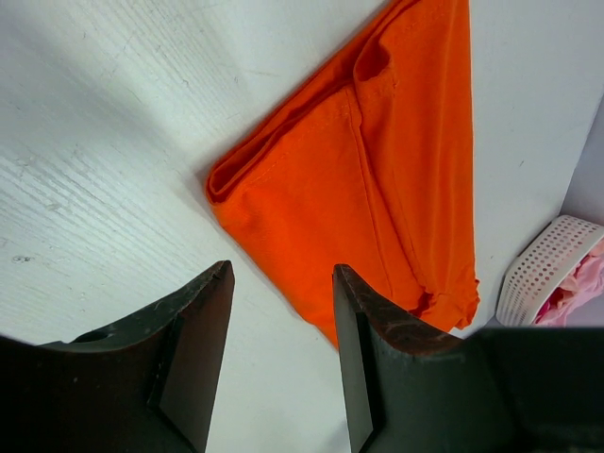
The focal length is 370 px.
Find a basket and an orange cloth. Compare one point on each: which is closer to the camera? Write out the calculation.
Basket: at (559, 249), depth ≈ 69.6 cm
Orange cloth: at (353, 176), depth ≈ 26.5 cm
Compare the depths: 26.5 < 69.6
Answer: orange cloth
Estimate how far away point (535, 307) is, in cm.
70.0
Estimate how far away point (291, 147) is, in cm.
21.0
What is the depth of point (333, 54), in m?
0.208
